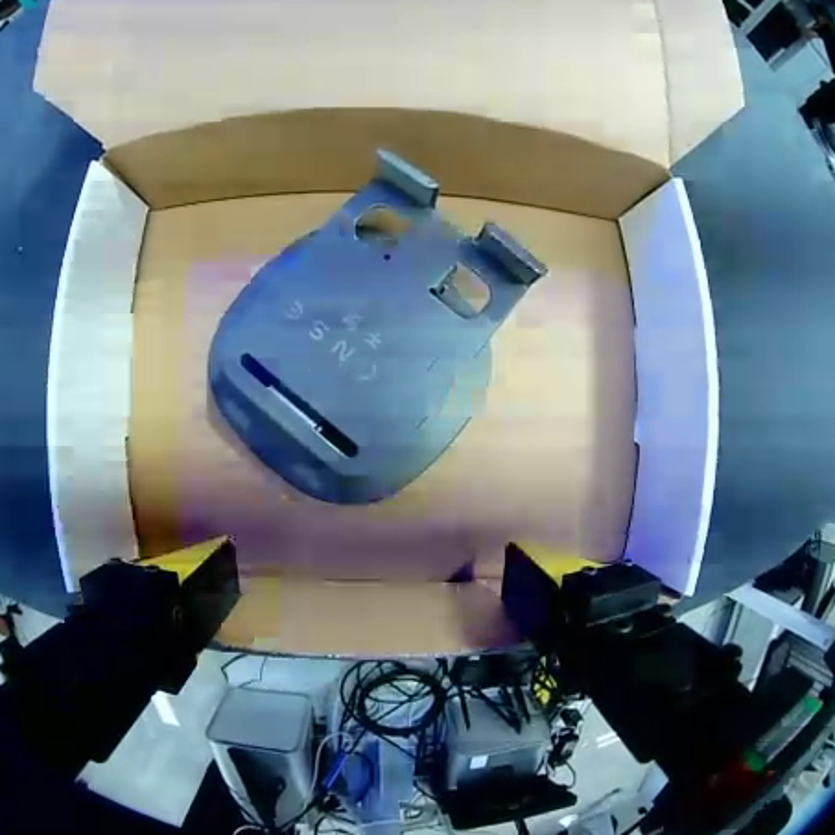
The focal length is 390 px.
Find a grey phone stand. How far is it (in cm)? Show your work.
Position in the image: (351, 369)
Opposite edges: (273, 259), (470, 417)
Size in the image = sqrt((470 - 273)^2 + (417 - 259)^2) = 253 px
Actual size ≈ 6.9 cm
Depth = focal length * actual size / size in the image = 390 * 6.9 / 253 = 10.6 cm
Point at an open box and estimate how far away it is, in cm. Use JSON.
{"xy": [104, 382], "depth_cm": 11.0}
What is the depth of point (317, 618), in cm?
9.7
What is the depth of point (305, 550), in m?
0.12
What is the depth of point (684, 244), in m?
0.08
